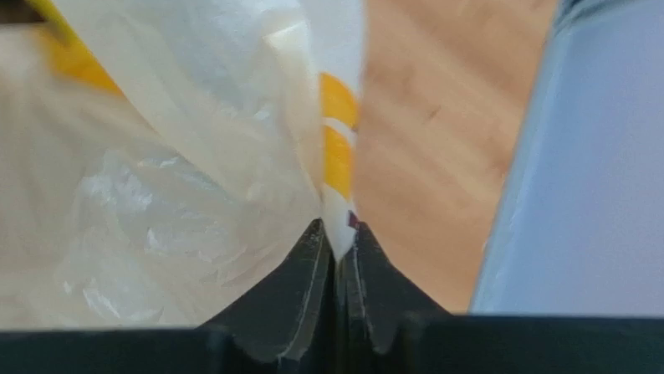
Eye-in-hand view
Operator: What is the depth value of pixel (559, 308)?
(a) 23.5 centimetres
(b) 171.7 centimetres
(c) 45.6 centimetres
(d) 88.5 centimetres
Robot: c
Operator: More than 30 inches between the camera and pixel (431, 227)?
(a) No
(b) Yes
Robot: a
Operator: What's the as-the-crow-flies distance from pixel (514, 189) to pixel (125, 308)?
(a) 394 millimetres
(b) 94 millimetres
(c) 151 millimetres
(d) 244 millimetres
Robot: a
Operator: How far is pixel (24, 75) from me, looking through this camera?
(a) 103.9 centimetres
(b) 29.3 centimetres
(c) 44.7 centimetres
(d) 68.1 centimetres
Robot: b
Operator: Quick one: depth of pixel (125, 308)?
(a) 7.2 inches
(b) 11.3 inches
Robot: b
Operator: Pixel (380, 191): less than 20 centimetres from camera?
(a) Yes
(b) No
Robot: b
